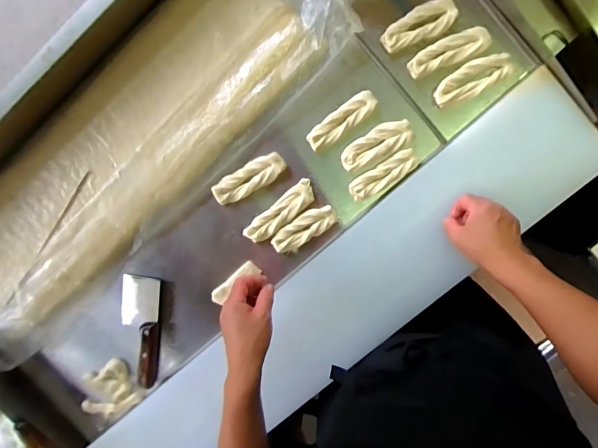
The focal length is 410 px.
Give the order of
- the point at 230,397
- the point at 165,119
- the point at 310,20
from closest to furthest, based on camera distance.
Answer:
the point at 230,397 < the point at 310,20 < the point at 165,119

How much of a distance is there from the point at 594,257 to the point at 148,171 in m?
1.095

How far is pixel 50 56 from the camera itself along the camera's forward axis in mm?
625

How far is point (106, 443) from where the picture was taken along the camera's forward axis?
2.410ft

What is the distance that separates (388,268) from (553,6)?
19.54 inches

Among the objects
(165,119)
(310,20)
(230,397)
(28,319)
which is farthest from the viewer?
(28,319)

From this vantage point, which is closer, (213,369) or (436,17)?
(436,17)

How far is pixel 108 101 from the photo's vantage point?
0.686 metres

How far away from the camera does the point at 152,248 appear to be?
723mm

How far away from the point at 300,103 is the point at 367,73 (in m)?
0.115

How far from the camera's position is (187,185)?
66.9 centimetres

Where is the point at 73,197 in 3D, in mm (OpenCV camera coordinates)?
(-386, -46, 706)

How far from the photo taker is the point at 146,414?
731 mm

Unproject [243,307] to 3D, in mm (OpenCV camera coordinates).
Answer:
(-76, 115, 570)

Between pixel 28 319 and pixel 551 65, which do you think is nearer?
pixel 551 65

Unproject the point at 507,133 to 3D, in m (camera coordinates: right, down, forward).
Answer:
(0.356, -0.156, 0.705)

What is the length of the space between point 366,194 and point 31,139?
604 millimetres

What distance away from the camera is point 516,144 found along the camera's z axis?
713mm

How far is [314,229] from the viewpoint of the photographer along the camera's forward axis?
0.671 m

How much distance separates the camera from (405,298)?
0.696 m

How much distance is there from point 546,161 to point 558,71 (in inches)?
6.30

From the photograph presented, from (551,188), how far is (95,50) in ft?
2.634
